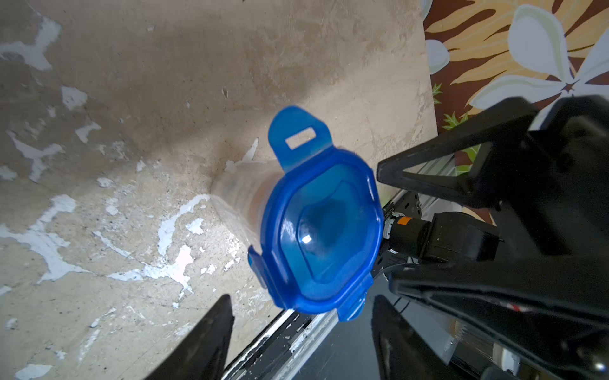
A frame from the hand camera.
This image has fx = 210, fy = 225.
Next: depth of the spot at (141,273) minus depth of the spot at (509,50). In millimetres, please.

-202

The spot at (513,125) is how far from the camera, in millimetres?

111

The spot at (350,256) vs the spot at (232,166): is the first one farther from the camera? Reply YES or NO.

NO.

